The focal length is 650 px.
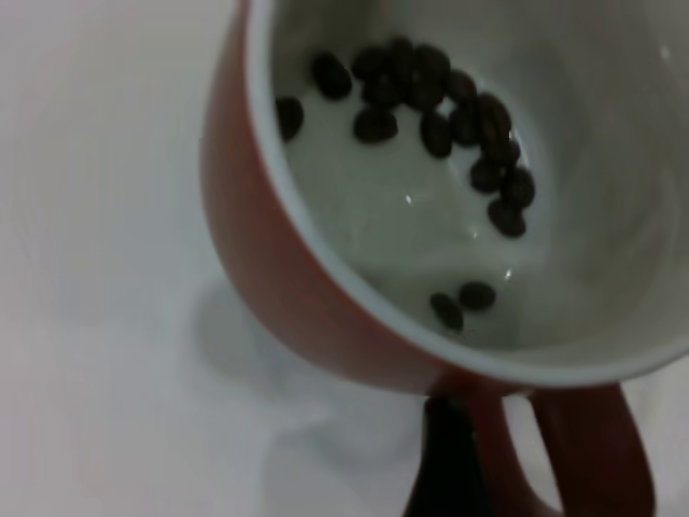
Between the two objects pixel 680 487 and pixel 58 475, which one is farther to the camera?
pixel 680 487

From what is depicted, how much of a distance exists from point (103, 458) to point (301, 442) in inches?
1.92

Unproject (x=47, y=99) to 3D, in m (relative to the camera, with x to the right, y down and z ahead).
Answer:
(-0.071, -0.040, 0.161)

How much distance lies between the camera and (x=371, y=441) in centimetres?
17.4

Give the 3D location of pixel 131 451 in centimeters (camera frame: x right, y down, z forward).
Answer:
(-5.1, 4.6, 16.3)

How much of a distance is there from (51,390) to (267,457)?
55 mm

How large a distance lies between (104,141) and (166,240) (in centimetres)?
2.8

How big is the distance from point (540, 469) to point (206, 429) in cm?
9.3

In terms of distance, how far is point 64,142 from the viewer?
16.1 centimetres

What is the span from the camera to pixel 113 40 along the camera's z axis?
0.538ft

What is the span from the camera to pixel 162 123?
0.166 metres

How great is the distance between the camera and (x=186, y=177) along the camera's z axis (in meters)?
0.167

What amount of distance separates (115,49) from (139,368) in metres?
0.080

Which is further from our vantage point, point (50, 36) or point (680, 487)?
point (680, 487)

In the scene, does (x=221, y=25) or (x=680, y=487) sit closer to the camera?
(x=221, y=25)

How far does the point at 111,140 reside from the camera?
0.536ft

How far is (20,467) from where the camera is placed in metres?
0.157

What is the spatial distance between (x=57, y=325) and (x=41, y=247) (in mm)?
19

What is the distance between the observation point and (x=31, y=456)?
15.8cm

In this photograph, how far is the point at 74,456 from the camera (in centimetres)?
16.0

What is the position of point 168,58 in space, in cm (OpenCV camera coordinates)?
(-4.3, -5.2, 16.7)
